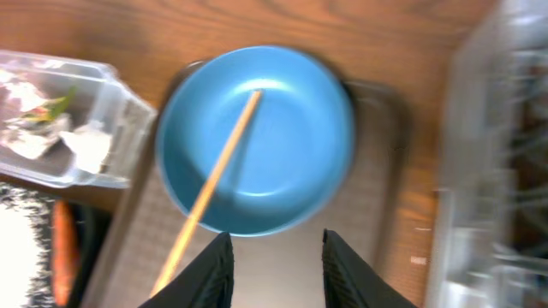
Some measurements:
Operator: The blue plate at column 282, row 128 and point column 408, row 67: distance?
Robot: ~15.8 centimetres
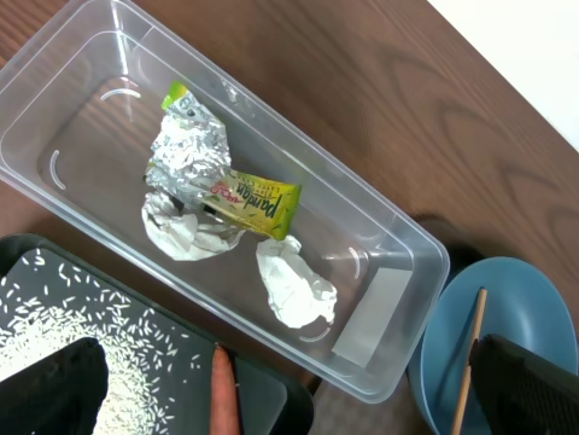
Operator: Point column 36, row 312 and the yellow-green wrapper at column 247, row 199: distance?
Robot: ~18.1 centimetres
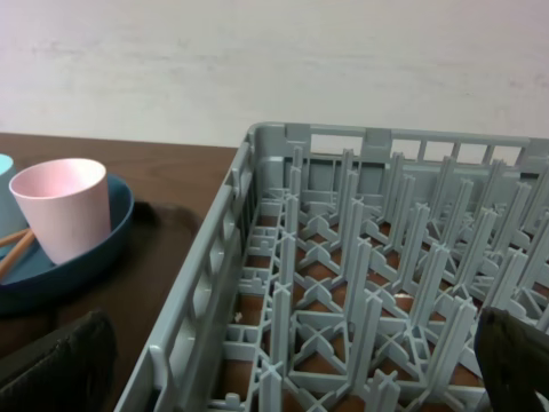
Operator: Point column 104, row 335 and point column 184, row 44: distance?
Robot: ~52.4 centimetres
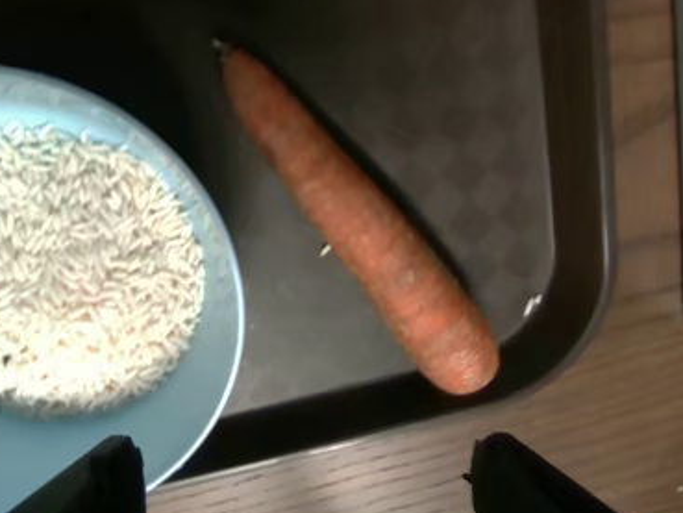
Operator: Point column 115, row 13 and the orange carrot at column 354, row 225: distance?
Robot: ~9.2 centimetres
